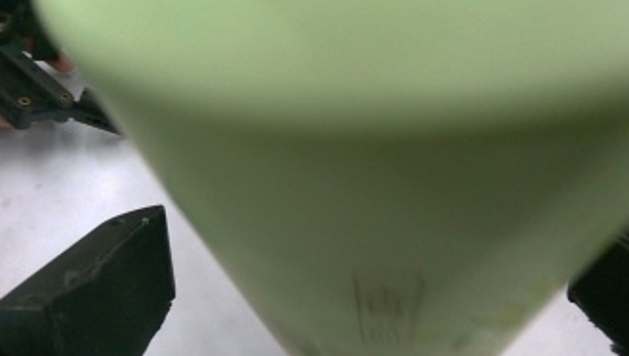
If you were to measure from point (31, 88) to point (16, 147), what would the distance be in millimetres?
75

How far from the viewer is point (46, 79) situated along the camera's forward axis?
26.3 cm

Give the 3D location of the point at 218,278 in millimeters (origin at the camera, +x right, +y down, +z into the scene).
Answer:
(-51, 54, 221)

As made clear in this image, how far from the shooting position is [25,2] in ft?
0.920

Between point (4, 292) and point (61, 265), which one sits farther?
point (4, 292)

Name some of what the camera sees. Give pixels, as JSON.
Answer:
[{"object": "green bottle", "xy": [387, 204]}]

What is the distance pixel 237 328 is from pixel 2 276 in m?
0.146

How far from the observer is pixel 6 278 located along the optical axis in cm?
23.9

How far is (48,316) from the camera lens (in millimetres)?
57

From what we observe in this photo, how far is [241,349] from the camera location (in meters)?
0.196

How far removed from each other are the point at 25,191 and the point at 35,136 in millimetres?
54

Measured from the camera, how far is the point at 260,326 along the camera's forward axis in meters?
0.201

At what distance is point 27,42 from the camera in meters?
0.297

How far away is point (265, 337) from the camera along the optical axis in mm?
198

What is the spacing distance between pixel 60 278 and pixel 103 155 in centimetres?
25.3

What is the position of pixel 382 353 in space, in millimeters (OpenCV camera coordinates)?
(12, 31, 72)

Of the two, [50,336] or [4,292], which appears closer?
[50,336]
